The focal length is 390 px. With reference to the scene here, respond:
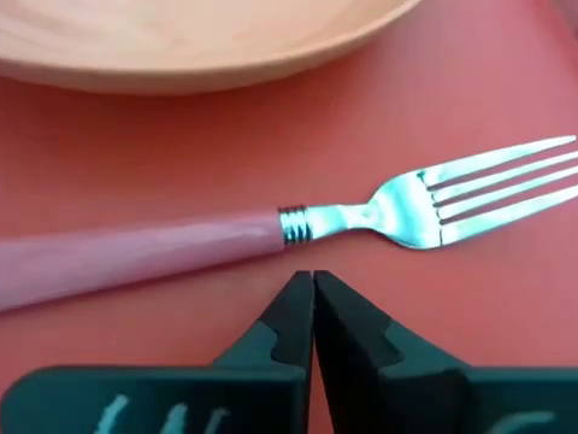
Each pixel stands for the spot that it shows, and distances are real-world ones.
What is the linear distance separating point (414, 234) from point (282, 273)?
1.80 inches

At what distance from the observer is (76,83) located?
0.09 m

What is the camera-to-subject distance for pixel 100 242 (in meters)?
0.10

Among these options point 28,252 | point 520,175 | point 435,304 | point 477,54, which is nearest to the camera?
point 28,252

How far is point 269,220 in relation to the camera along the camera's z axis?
0.11 m

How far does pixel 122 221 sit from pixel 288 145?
0.06 metres

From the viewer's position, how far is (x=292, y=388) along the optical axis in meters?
0.04

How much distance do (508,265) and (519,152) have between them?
0.05m

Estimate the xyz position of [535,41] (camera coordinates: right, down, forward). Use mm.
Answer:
(112, -80, 181)

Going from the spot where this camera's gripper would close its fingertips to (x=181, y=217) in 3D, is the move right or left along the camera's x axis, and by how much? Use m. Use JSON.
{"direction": "left", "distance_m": 0.036}

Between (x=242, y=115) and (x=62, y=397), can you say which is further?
(x=242, y=115)

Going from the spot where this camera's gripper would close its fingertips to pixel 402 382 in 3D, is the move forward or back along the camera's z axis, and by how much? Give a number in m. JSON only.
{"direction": "back", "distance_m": 0.060}

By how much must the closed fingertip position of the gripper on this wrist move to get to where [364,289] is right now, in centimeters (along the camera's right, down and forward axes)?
(1.7, 0.3, 0.8)

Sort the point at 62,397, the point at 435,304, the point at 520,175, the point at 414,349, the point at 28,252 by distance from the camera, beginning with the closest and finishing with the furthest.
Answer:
the point at 62,397
the point at 414,349
the point at 28,252
the point at 435,304
the point at 520,175

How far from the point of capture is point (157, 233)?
0.324 ft

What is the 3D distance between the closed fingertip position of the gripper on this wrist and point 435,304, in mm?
42

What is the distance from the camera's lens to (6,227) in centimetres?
9.7

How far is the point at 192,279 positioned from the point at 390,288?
0.06 metres

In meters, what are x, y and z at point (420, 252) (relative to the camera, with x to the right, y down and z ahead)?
(0.042, 0.012, 0.127)

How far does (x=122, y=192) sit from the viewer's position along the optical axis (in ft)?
0.35

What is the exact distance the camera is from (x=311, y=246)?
11.7 centimetres

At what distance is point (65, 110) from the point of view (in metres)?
0.11

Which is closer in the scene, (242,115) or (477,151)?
(242,115)

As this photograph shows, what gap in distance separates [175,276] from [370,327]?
55 mm

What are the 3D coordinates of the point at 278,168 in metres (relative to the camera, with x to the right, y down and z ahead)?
(-0.003, -0.015, 0.124)

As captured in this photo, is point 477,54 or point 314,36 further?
point 477,54

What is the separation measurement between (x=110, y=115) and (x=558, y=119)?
0.569 ft
